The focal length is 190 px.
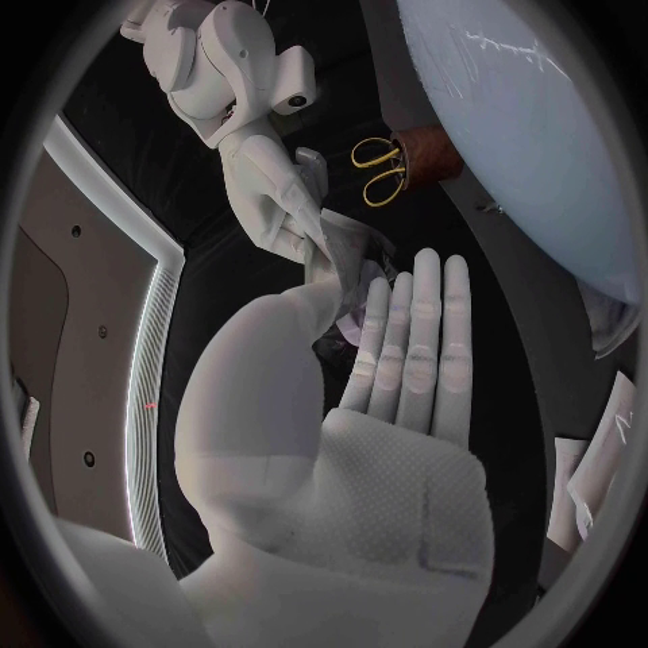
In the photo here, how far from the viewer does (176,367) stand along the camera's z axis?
980 mm

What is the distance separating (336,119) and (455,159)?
89.7cm

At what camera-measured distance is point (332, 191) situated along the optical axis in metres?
0.794

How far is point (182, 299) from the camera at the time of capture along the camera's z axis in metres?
1.179

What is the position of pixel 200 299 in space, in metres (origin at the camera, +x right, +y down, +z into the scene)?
(-0.839, -0.138, 1.064)

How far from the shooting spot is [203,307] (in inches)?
40.28

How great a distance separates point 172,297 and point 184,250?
1.233 ft

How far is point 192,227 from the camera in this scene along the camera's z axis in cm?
119.3

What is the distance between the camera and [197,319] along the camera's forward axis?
101.4 centimetres

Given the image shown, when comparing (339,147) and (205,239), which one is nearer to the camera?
(339,147)

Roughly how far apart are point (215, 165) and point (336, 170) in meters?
0.775

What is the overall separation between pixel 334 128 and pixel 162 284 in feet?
5.015

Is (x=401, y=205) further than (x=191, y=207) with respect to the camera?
No

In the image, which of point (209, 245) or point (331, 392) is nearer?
point (331, 392)

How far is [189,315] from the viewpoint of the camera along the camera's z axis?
1071 mm

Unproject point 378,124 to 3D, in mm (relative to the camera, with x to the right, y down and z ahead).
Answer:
(281, -849, 731)

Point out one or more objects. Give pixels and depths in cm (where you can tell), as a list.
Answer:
- brown holder (435,151): 20.8 cm
- mask (340,258)

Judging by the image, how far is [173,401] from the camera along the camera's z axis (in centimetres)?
90.3
